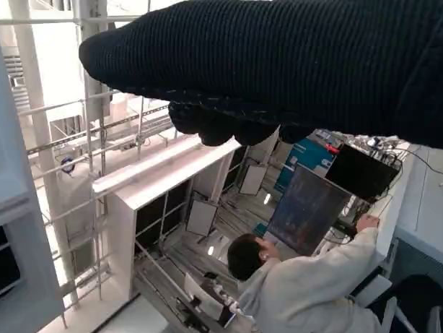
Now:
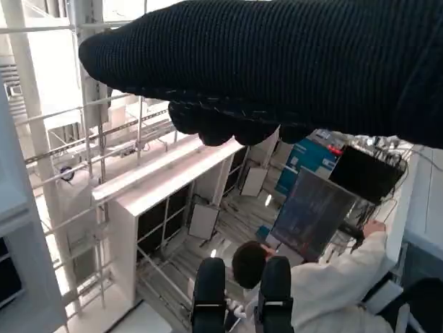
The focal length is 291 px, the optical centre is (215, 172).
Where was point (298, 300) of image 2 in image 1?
[289, 291]
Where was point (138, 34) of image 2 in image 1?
on the gripper
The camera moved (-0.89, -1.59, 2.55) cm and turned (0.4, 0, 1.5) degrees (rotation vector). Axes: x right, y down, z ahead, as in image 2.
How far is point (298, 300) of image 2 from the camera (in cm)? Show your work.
Match in image 1: (289, 291)
Lens distortion: small
Corrected for the turn = (289, 291) rotated by (-0.4, 0, -1.5) degrees = (292, 291)
Disparity in y = 291 - 300 = -9 px, too small to triangulate
Depth ≈ 82.5 cm
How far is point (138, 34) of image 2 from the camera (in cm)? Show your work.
Match in image 1: it moves with the camera, so can't triangulate
Depth ≈ 7.4 cm
